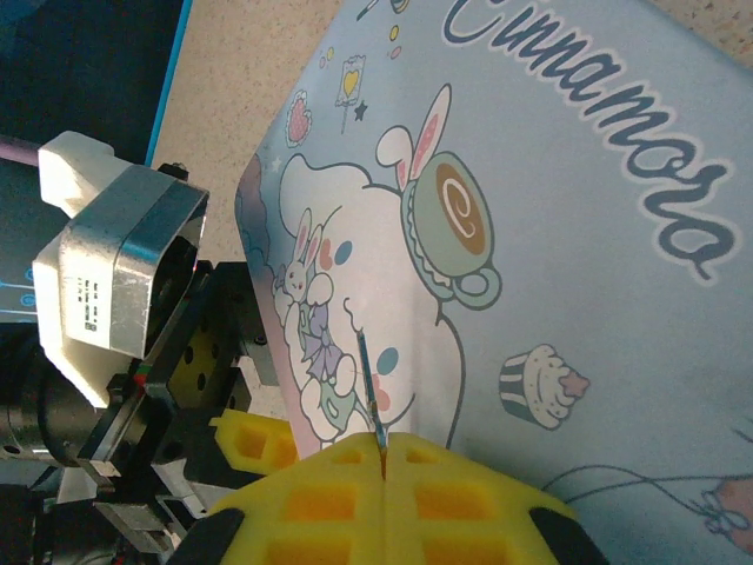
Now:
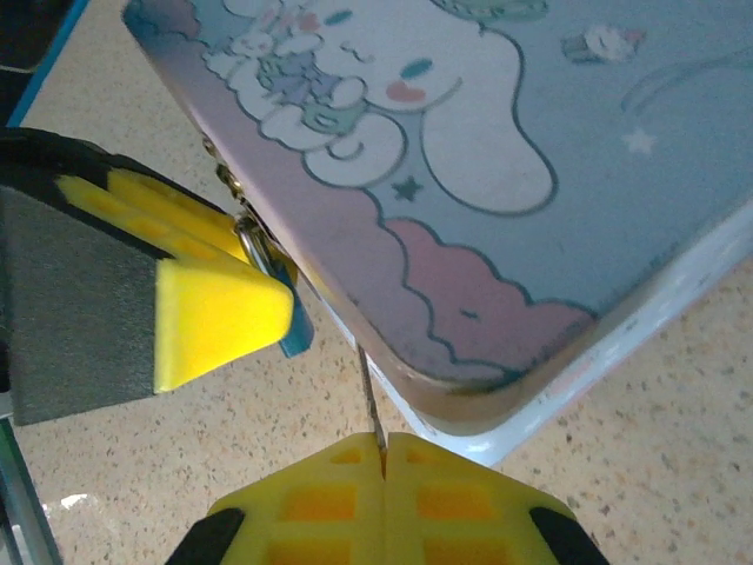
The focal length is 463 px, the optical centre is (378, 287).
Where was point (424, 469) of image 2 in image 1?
on the gripper
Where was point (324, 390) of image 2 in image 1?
hidden
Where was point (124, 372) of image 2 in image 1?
out of view
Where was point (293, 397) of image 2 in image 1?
hidden
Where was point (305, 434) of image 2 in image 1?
hidden
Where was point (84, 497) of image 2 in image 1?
out of view
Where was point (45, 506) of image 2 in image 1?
out of view
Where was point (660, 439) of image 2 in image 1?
out of view
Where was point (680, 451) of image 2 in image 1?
out of view
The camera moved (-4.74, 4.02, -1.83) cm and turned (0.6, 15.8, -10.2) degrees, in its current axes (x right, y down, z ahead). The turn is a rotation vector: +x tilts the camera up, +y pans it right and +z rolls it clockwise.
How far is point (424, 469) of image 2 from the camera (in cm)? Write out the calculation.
In image 1: it moves with the camera, so can't triangulate
Depth by eye ≈ 7.5 cm
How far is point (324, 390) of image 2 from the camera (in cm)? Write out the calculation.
In image 1: hidden, so can't triangulate
Depth by eye ≈ 21.7 cm
